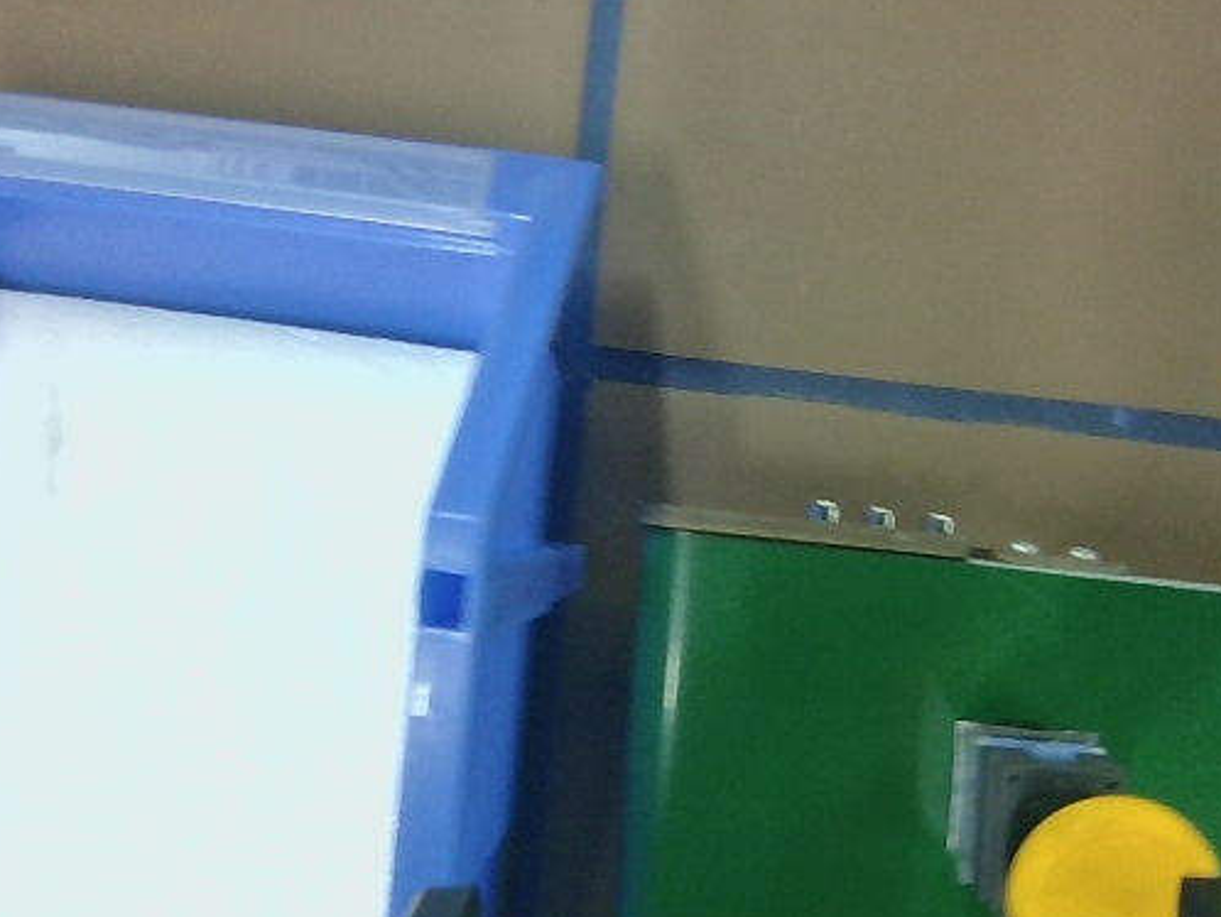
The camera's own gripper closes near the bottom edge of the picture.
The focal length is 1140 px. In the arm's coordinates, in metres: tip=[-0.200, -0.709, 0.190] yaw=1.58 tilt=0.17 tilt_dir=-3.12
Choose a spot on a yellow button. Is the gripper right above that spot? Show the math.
Yellow button: at (1099, 874)
Spot straight below the gripper: (791, 771)
Error right in the image ~ 0.057 m
Error up in the image ~ -0.012 m
Image right, in the arm's axes = (cos(yaw), sin(yaw)) = (cos(1.58), sin(1.58)) = (-0.009, 1.000)
Image up, in the arm's axes = (-sin(yaw), cos(yaw)) = (-1.000, -0.009)
Move = error right * image right + error up * image up = 0.057 * (-0.009, 1.000) + (-0.012) * (-1.000, -0.009) = (0.011, 0.057) m
Target = tip + move = (-0.200, -0.709) + (0.011, 0.057) = (-0.189, -0.652) m
Length of the move = sqrt(0.011**2 + 0.057**2) = 0.058 m
Lined up (within 0.02 m)? 0.058 >= 0.02, so no
